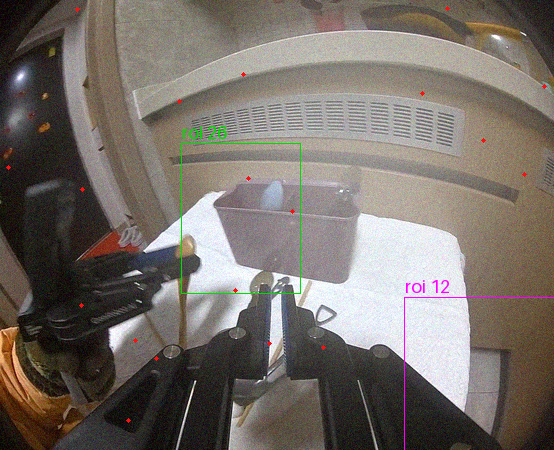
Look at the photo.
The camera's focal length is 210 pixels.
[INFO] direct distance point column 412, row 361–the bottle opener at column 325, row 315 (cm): 12.1
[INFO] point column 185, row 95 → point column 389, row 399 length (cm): 54.9
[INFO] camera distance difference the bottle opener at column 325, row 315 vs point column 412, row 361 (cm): 7.4
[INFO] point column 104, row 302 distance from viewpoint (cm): 9.2
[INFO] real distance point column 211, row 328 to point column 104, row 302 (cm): 17.1
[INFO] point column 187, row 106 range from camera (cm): 42.7
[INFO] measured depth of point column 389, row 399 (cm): 4.2
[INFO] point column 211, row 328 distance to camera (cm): 24.3
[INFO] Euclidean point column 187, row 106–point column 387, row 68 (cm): 44.6
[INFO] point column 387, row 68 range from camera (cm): 21.1
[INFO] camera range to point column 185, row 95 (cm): 37.7
